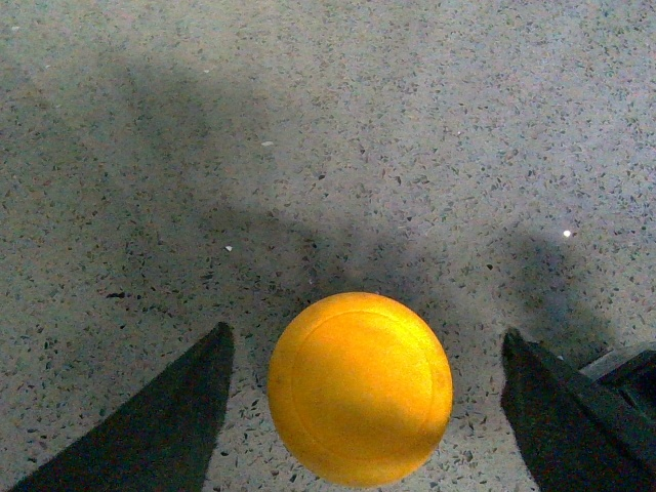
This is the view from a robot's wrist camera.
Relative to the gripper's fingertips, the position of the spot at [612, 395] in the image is lower.
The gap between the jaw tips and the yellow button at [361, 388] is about 2.2 cm.
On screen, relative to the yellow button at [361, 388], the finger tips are higher.
